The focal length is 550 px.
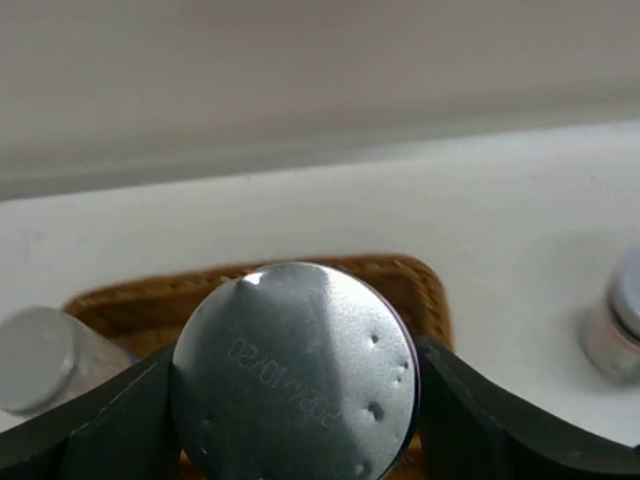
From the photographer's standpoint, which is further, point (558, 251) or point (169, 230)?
point (169, 230)

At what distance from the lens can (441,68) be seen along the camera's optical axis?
1.428ft

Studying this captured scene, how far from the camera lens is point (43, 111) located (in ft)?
1.616

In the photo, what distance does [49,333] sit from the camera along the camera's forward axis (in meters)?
0.285

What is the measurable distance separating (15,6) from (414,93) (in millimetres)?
305

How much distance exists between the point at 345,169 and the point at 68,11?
0.246 metres

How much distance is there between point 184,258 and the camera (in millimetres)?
482

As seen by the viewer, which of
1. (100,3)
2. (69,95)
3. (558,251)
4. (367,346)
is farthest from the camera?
(69,95)

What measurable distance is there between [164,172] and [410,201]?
0.797 ft

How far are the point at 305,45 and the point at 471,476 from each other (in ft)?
1.249

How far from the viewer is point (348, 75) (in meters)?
0.446

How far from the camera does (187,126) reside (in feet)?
1.669

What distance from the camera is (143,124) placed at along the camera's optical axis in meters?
0.506

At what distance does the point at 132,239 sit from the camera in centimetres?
50.4

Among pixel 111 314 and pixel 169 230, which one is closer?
pixel 111 314

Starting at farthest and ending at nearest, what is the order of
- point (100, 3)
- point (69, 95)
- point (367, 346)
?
point (69, 95) > point (100, 3) > point (367, 346)

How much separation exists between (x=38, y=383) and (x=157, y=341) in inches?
6.55

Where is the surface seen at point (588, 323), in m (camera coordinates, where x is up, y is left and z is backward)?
(-0.060, -0.192, -0.386)

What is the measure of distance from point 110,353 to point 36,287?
9.36 inches

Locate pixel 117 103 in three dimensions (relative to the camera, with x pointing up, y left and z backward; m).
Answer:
(0.118, 0.177, -0.483)

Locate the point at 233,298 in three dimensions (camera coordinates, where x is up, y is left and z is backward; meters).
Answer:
(-0.014, 0.020, -0.128)

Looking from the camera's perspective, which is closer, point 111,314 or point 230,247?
point 111,314

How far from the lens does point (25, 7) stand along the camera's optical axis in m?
0.398
